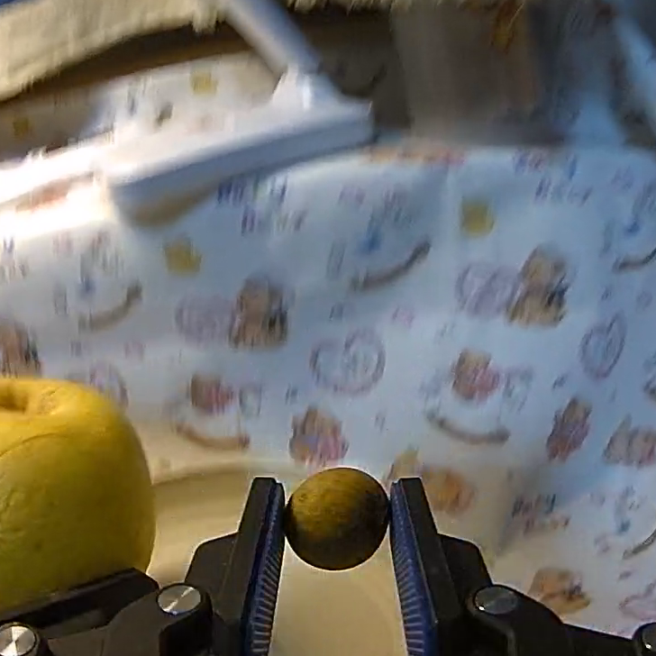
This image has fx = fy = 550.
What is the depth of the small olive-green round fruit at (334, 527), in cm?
12.3
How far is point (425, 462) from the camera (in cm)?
26.9
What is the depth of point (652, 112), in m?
0.22
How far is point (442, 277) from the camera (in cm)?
24.9
